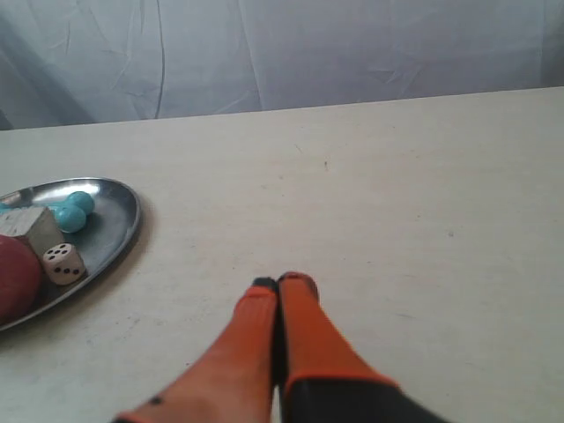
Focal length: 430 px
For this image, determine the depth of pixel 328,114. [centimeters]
65.1 centimeters
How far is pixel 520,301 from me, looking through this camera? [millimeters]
321 millimeters
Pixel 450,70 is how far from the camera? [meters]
0.722 meters
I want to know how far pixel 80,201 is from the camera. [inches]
19.8 inches
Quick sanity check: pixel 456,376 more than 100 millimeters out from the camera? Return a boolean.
true
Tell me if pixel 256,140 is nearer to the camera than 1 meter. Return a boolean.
true
